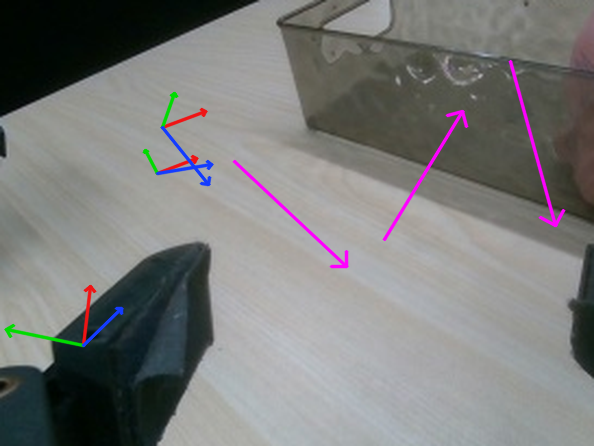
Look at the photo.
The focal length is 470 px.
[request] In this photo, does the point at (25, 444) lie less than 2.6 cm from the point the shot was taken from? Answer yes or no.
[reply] no
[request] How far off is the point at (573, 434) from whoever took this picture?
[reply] roughly 15.4 cm
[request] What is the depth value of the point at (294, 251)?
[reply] roughly 25.7 cm
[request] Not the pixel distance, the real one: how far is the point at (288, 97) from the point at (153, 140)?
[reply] roughly 11.4 cm
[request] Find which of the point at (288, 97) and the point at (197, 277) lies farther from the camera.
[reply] the point at (288, 97)
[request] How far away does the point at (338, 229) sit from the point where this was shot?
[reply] roughly 26.2 cm
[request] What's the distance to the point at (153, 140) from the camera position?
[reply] roughly 39.4 cm
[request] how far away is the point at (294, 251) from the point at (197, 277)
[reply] roughly 16.7 cm
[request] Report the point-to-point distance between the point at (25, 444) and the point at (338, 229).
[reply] roughly 21.5 cm
